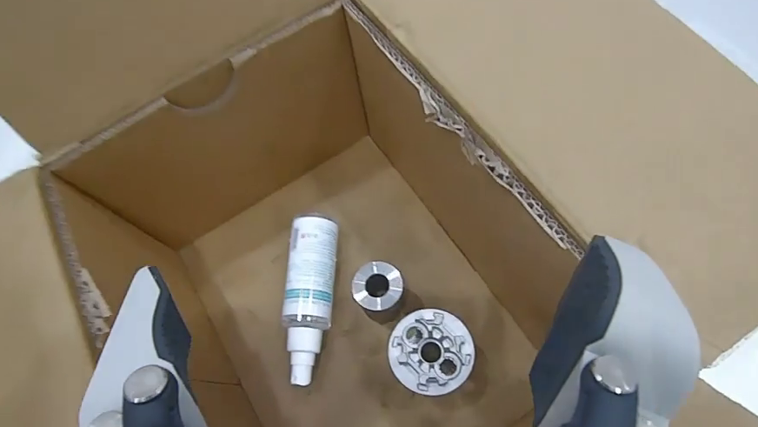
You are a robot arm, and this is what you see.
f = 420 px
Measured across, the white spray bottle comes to 1.4 inches.
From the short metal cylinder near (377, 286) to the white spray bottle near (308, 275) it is 2.1 inches.
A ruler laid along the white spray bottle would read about 5.1 inches.
